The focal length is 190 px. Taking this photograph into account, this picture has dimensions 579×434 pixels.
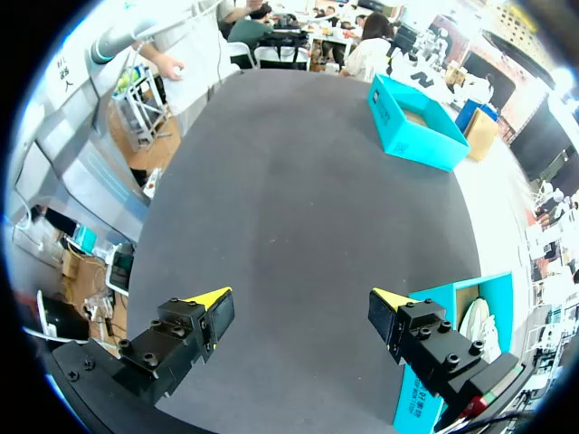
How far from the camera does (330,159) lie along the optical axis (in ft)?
1.594

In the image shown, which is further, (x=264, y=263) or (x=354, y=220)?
(x=354, y=220)

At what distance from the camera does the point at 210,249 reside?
360mm

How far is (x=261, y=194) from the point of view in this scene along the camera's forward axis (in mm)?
422

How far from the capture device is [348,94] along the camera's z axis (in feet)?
2.197

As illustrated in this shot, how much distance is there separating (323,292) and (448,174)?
610mm

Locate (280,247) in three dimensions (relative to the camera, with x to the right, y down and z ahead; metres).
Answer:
(-0.043, 0.050, 0.376)

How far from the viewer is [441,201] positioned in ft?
1.553

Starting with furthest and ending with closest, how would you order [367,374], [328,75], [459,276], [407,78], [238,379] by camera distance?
[328,75] > [407,78] > [459,276] > [367,374] > [238,379]

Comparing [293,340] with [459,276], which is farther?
[459,276]

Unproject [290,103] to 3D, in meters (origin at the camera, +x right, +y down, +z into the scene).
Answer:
(-0.041, -0.429, 0.591)

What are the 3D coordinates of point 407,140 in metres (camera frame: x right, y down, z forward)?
(0.306, -0.238, 0.457)

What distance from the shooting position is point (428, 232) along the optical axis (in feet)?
1.387

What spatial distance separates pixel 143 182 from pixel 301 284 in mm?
1711

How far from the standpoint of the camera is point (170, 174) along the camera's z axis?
428 mm

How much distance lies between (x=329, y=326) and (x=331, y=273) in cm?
10.6

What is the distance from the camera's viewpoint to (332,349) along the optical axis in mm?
301

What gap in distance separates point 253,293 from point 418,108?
97.4 cm

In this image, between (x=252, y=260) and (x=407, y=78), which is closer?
(x=252, y=260)

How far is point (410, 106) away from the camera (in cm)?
65.4

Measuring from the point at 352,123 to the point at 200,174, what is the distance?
0.502 meters

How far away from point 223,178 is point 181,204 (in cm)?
12.5

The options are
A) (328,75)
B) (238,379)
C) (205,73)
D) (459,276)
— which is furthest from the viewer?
(328,75)
